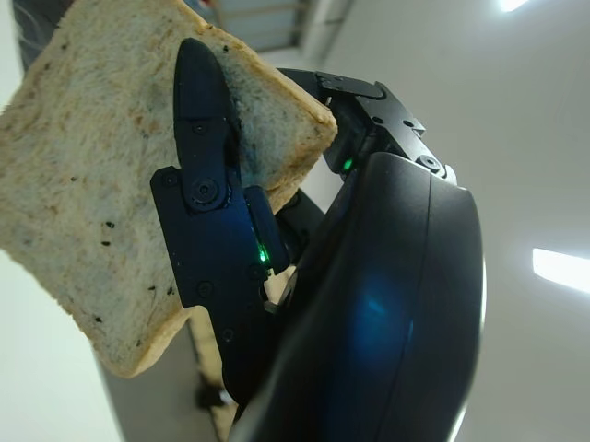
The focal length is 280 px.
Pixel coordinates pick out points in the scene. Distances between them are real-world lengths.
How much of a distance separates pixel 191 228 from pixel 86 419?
2.021 ft

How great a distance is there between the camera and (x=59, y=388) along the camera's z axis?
42.9cm

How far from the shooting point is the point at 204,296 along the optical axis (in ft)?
0.240

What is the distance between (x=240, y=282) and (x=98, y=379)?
2.122ft

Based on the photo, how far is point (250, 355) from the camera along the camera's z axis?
0.231 ft

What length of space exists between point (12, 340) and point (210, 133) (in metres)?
0.500

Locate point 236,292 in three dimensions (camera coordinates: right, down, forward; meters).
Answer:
(-0.013, 0.020, 0.072)

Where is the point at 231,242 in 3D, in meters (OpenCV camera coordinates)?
(-0.015, 0.007, 0.074)

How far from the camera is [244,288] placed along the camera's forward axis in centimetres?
7.2

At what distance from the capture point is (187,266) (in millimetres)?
74

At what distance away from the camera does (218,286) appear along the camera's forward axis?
73mm

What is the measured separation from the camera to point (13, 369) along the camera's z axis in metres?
0.359

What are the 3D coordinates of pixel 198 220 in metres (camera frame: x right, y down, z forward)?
(-0.024, 0.001, 0.075)

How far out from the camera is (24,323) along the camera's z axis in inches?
15.64

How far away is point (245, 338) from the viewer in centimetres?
7.1
